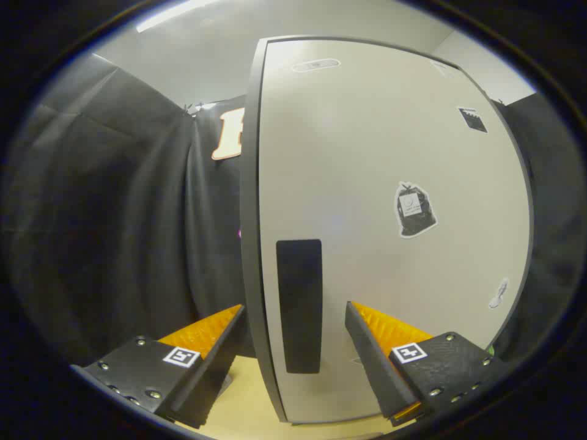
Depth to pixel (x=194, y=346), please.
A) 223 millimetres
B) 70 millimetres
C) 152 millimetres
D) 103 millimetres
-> B) 70 millimetres
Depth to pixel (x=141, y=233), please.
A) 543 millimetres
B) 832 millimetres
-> A) 543 millimetres
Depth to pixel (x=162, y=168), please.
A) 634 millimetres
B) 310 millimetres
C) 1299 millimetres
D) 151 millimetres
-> A) 634 millimetres
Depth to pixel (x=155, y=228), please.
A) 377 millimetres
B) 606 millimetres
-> B) 606 millimetres
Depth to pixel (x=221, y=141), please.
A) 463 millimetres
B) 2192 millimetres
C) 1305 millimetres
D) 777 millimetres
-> D) 777 millimetres
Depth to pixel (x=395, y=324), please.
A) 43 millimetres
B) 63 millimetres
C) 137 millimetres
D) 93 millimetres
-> D) 93 millimetres
